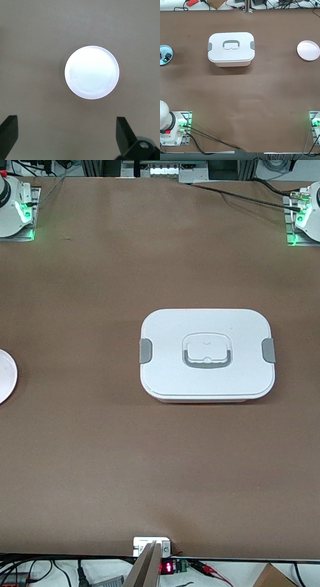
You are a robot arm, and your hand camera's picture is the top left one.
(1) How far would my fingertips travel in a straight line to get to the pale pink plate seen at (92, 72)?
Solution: Around 0.419 m.
